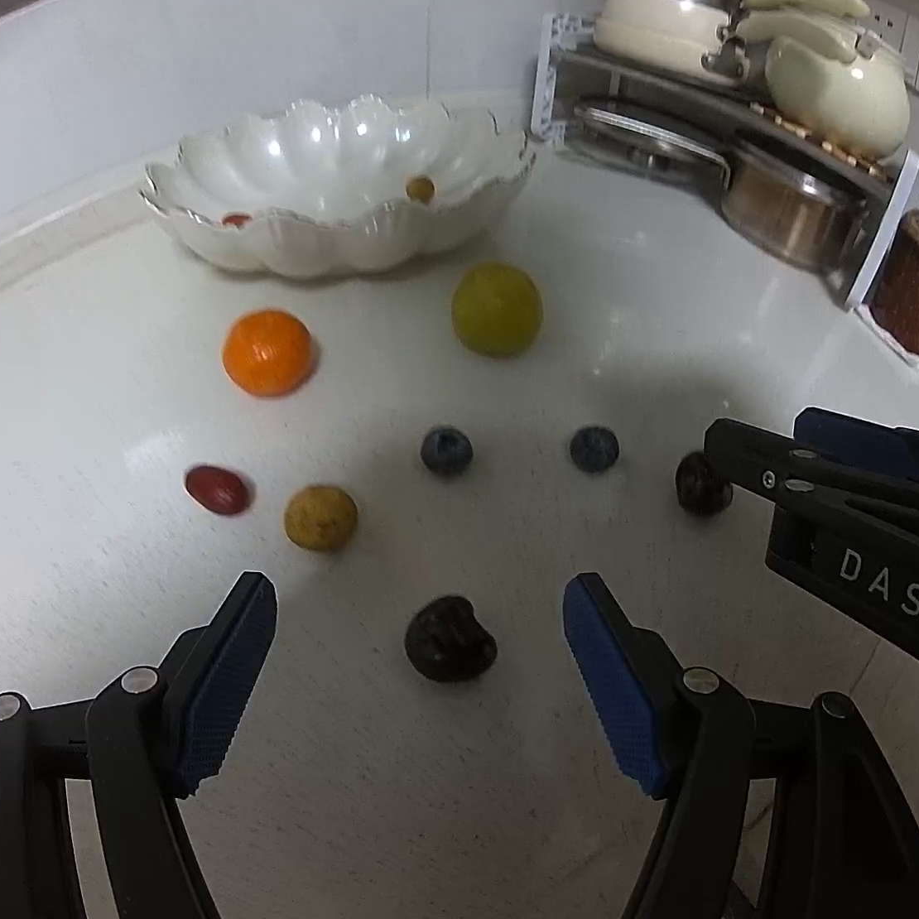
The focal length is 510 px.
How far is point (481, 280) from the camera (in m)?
0.245
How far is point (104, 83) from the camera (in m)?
0.289
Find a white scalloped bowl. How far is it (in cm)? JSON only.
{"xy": [321, 179], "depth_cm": 40.6}
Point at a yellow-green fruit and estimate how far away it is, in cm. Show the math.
Position in the image: (496, 302)
Edges: (497, 262), (497, 355)
Size in the image = 355 − 262 = 93 px
Real size ≈ 4.8 cm
Distance from the camera = focal length × real size ÷ size in the image = 510 × 4.8 ÷ 93 = 26.3 cm
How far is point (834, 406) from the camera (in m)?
0.254
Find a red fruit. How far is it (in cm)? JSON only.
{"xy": [210, 485], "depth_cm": 19.7}
